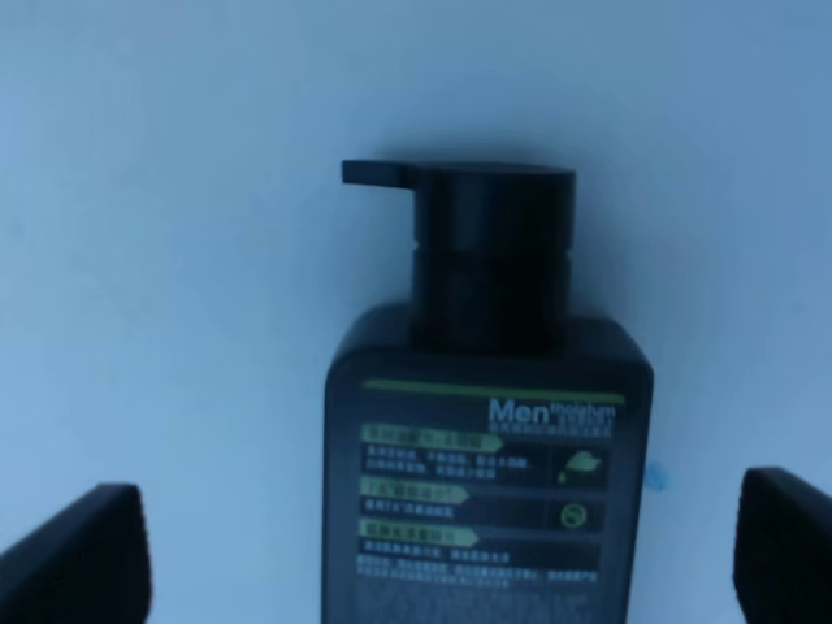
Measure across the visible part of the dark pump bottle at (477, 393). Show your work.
Real size: about 6.2 cm
Opposite edges: (327, 392), (650, 396)
Apparent size = sqrt((650 - 327)^2 + (396 - 392)^2) = 323 px
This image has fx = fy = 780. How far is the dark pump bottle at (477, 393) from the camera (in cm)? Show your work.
Distance = focal length * real size / apparent size = 780 * 6.2 / 323 = 15.0 cm
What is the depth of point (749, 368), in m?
0.185
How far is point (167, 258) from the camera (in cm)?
18.4
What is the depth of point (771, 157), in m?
0.174
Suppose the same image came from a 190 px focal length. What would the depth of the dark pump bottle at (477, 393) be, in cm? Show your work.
Distance = focal length * real size / apparent size = 190 * 6.2 / 323 = 3.6 cm
